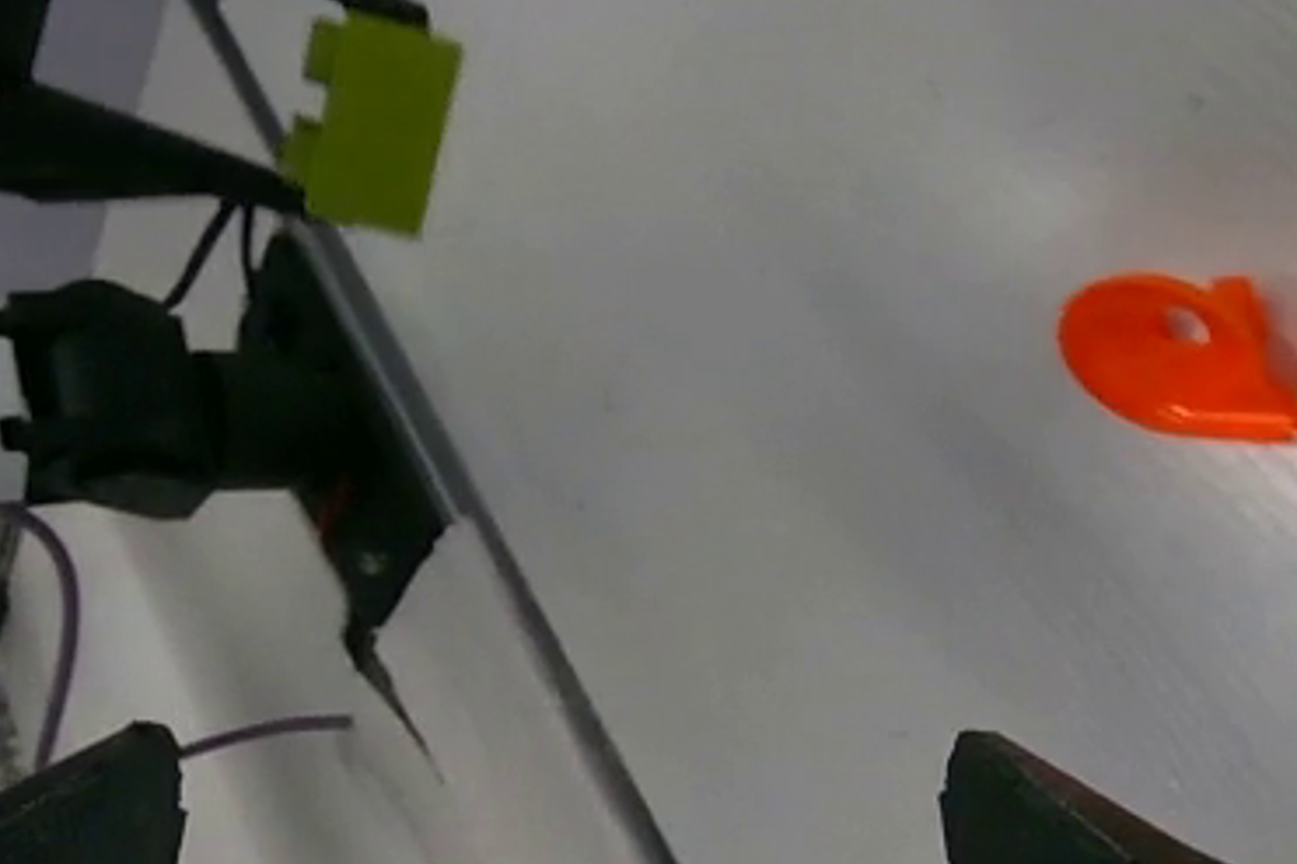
The longest side of the small lime-green studded plastic brick is approximately 0.031 meters.
The span of the small lime-green studded plastic brick from edge to edge is 0.019 meters.
The camera's distance to the small lime-green studded plastic brick comes out to 0.220 meters.
